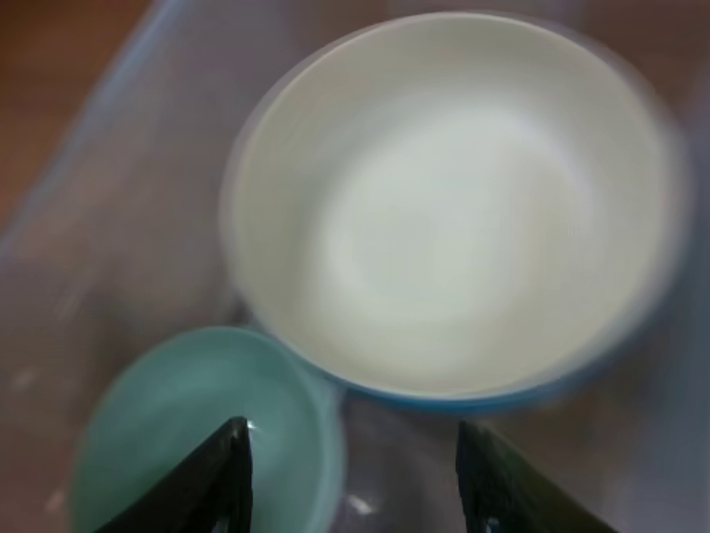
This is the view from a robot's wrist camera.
- Depth to the spot at pixel (638, 356), please. Use cm.
- Close to 24.2 cm.
- I'm checking: the spot at pixel (423, 375) further than 10 cm from the camera?
- Yep
- Guess how far the spot at pixel (669, 464) is from the lens. Use cm.
- Somewhere near 21.8 cm.
- How far does the camera sit from the spot at pixel (283, 499), in cm?
- Approximately 22.5 cm.
- How far apart, point to point, are the spot at pixel (283, 499) and the spot at pixel (423, 375), in cm?
- I'd say 8.9 cm.
